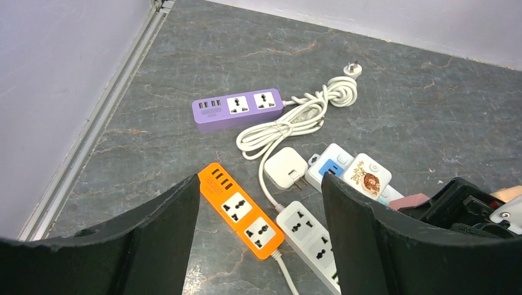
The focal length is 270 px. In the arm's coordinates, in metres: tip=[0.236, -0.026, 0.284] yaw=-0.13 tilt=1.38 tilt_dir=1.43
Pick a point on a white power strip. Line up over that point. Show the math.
White power strip: pixel (305, 232)
Spot straight below the gripper: (243, 250)
Offset right in the image ≈ 0.087 m
Offset up in the image ≈ 0.022 m
Image right, in the arm's axes = (cos(yaw), sin(yaw)) = (cos(-0.13), sin(-0.13)) = (0.992, -0.130)
Image up, in the arm's axes = (-sin(yaw), cos(yaw)) = (0.130, 0.992)
Move = offset right × image right + offset up × image up = 0.087 × (0.992, -0.130) + 0.022 × (0.130, 0.992) = (0.089, 0.011) m
Goal = tip + move = (0.236, -0.026) + (0.089, 0.011) = (0.325, -0.015) m
Distance to move = √(0.089² + 0.011²) = 0.090 m
Lined up before moving (within 0.02 m)? 0.090 ≥ 0.02, so no
